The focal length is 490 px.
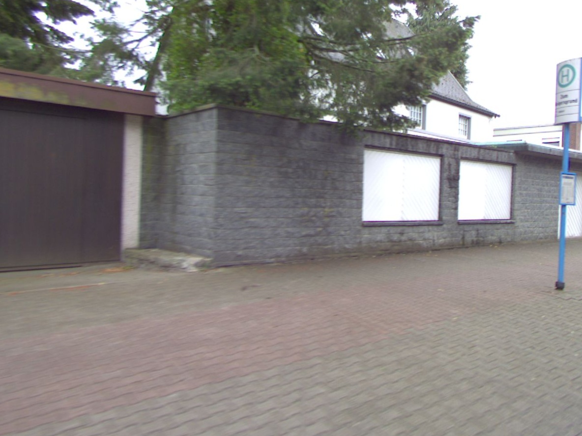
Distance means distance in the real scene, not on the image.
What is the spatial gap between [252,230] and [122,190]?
240 cm

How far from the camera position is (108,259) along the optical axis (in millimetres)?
8418

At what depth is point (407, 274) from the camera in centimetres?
754

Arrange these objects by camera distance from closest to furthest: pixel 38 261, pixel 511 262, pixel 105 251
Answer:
pixel 38 261 < pixel 105 251 < pixel 511 262

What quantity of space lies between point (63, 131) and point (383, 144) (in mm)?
5525

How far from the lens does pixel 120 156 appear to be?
841 cm

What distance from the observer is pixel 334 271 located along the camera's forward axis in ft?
24.6

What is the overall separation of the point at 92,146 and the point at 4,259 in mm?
2039

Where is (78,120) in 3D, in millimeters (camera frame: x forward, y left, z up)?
(8009, 3318, 1487)

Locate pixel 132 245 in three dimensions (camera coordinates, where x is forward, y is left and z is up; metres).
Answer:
(8.69, 2.68, -0.44)

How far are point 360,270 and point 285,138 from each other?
2.42m

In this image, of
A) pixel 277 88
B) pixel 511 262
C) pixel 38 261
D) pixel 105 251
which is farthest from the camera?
pixel 511 262

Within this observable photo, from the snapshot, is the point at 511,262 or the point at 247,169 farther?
the point at 511,262

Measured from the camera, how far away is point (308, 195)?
27.6ft

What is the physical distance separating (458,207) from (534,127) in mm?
28123

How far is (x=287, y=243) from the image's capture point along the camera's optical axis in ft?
26.9

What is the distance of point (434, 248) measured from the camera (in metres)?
10.4

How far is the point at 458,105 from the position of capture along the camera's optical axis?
2136cm

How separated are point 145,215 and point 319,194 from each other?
3028 mm

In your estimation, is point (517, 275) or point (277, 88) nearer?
point (277, 88)

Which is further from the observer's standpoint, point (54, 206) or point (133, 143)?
point (133, 143)

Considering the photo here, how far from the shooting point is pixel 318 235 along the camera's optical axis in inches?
339

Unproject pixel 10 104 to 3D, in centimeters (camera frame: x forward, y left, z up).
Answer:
(749, 405, 160)
